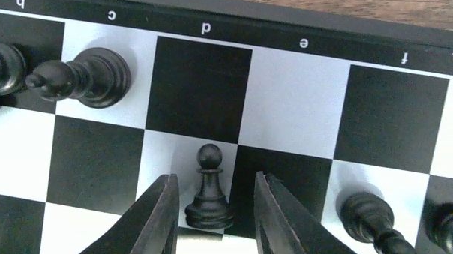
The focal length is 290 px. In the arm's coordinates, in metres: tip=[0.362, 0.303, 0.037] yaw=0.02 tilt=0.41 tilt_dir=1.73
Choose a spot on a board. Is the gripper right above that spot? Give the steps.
Board: at (334, 112)
Going straight down, the gripper lands at: (216, 192)
Error right in the picture ≈ 0.039 m
Error up in the picture ≈ 0.026 m
Picture right, in the arm's axes = (cos(yaw), sin(yaw)) = (cos(0.02), sin(0.02)) = (1.000, 0.020)
Picture up, in the arm's axes = (-sin(yaw), cos(yaw)) = (-0.020, 1.000)
Move = error right × picture right + error up × picture up = 0.039 × (1.000, 0.020) + 0.026 × (-0.020, 1.000) = (0.038, 0.027) m
Target = tip + move = (0.362, 0.303) + (0.038, 0.027) = (0.400, 0.330) m
Distance to move = √(0.038² + 0.027²) = 0.047 m
Lined up (within 0.02 m)? 0.047 ≥ 0.02, so no
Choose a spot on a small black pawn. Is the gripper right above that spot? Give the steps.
Small black pawn: at (210, 212)
Going straight down, the gripper lands at: (216, 192)
Error right in the picture ≈ -0.001 m
Error up in the picture ≈ -0.004 m
Picture right, in the arm's axes = (cos(yaw), sin(yaw)) = (cos(0.02), sin(0.02)) = (1.000, 0.020)
Picture up, in the arm's axes = (-sin(yaw), cos(yaw)) = (-0.020, 1.000)
Move = error right × picture right + error up × picture up = -0.001 × (1.000, 0.020) + (-0.004) × (-0.020, 1.000) = (-0.001, -0.004) m
Target = tip + move = (0.362, 0.303) + (-0.001, -0.004) = (0.361, 0.299) m
Distance to move = √((-0.001)² + (-0.004)²) = 0.004 m
Lined up (within 0.02 m)? 0.004 < 0.02, so yes
